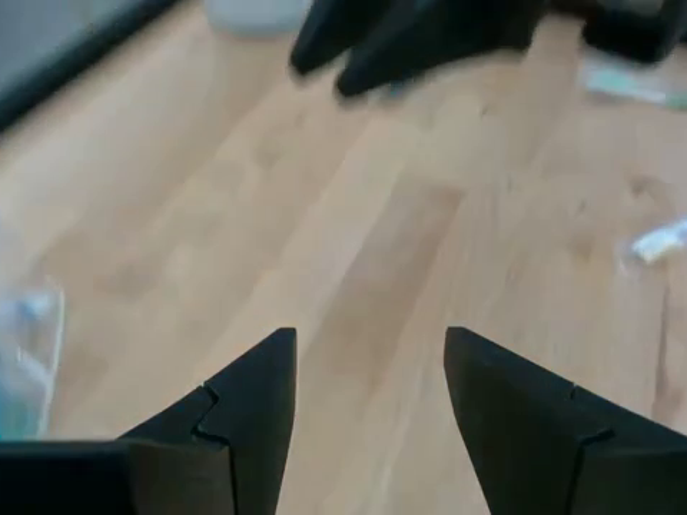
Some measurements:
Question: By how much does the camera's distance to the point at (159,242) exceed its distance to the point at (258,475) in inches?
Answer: Approx. 9.1 inches

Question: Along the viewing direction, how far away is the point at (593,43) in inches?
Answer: Approx. 7.0 inches

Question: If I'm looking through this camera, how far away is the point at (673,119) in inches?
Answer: Approx. 15.5 inches

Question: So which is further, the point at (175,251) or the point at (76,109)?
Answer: The point at (76,109)

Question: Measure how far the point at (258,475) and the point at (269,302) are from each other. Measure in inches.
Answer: Approx. 8.4 inches

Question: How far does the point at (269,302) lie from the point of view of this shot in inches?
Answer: Approx. 11.1 inches

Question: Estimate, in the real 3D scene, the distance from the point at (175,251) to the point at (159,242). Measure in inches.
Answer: Approx. 0.5 inches

